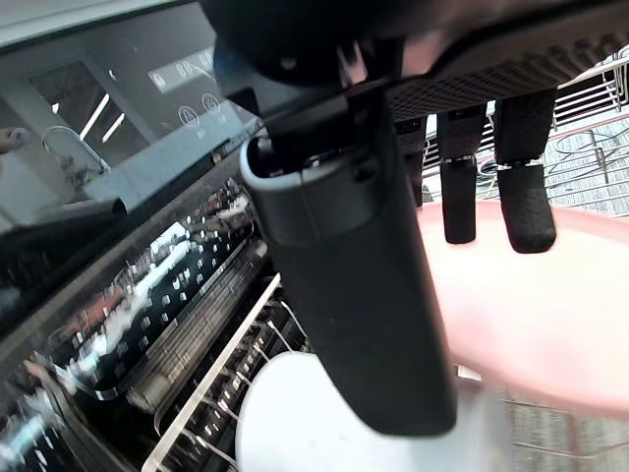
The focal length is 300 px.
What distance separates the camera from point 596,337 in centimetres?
15.7

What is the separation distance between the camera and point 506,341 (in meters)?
0.163

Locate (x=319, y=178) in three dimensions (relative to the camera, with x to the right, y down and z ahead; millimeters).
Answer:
(0, -10, 51)

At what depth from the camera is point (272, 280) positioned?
36.5 cm

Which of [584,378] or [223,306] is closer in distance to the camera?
[584,378]

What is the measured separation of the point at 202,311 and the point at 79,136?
0.576 feet

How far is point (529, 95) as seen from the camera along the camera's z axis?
87mm

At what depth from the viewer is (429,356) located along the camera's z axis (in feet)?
0.227

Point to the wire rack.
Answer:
(227, 384)

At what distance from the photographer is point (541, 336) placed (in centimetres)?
16.4

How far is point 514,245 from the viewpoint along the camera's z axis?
110 mm

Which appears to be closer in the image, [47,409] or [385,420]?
[385,420]

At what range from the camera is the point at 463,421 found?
16.4 cm

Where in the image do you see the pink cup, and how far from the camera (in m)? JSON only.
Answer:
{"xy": [531, 315], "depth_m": 0.179}

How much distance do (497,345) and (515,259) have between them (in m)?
0.086

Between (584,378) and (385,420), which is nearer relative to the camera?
(385,420)

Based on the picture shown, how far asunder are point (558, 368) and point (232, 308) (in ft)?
0.891

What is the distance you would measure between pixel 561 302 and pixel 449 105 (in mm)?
176

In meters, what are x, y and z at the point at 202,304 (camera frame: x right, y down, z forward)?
(-0.117, 0.064, 0.293)
